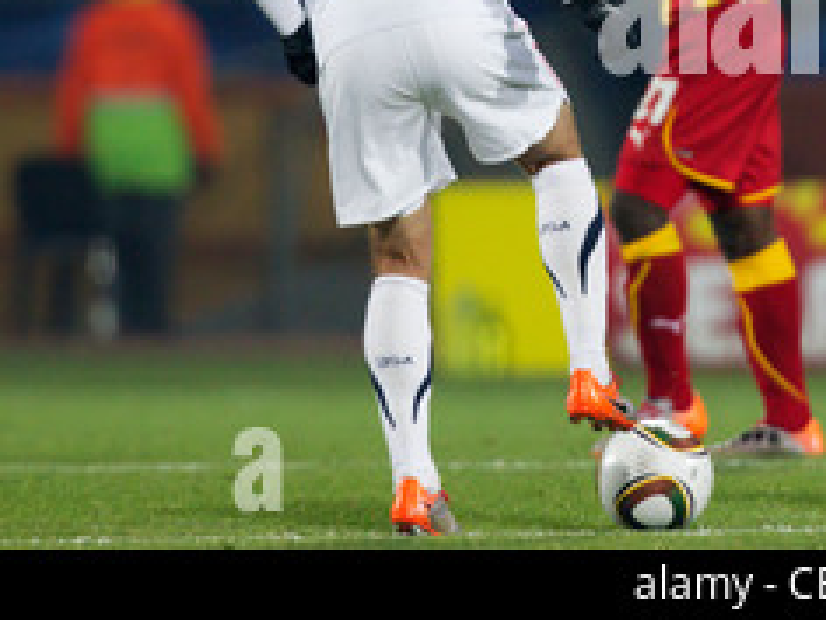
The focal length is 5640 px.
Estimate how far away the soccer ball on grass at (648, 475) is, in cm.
1379.7
